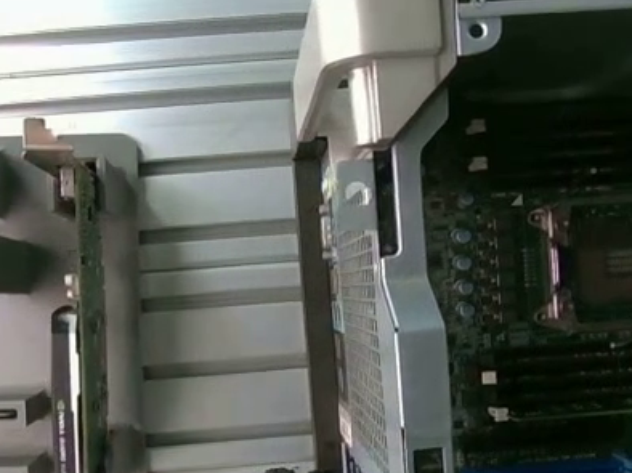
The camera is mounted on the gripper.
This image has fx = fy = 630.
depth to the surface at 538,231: 0.367 m.
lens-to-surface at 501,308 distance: 0.360 m.
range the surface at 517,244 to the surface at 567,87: 0.086 m.
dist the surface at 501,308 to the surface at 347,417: 0.109 m.
